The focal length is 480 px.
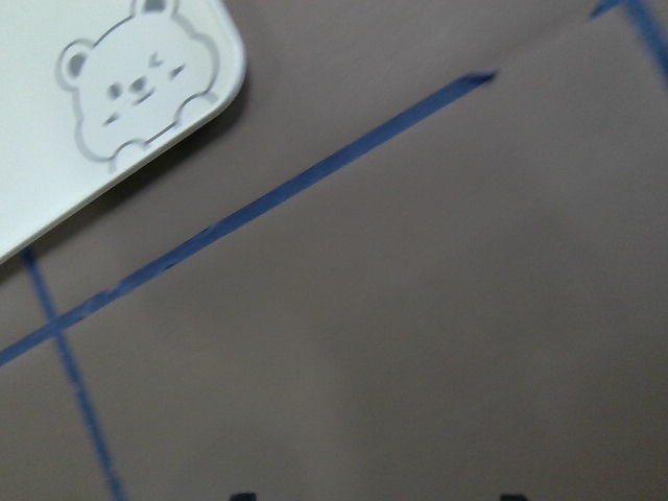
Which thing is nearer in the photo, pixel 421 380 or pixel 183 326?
pixel 421 380

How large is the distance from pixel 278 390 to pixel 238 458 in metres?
0.049

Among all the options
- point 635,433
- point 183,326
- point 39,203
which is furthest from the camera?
point 39,203

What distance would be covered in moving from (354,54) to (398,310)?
15.3 cm

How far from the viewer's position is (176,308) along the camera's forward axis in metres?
0.305

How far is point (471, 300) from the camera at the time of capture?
0.878 ft

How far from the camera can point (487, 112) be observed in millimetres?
269

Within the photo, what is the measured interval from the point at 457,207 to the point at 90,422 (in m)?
0.271

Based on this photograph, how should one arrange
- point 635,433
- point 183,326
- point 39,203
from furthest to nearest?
1. point 39,203
2. point 183,326
3. point 635,433

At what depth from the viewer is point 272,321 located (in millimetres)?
292

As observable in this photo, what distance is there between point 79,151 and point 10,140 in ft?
0.192

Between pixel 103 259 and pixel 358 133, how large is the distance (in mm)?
186

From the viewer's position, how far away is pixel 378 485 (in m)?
0.274

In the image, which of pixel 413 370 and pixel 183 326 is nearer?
pixel 413 370

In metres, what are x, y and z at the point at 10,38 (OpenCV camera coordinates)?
(-0.231, -0.151, 0.342)

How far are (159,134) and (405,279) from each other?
0.597ft

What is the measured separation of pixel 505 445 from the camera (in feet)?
0.856

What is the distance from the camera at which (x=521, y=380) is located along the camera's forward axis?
260 mm

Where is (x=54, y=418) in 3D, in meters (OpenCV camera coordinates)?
(-0.188, 0.113, 0.322)

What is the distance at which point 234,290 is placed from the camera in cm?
29.8

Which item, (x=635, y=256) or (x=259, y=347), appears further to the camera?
(x=259, y=347)

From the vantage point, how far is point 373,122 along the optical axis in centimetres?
28.3

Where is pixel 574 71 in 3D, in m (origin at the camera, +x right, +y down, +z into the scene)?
(0.129, -0.096, 0.260)
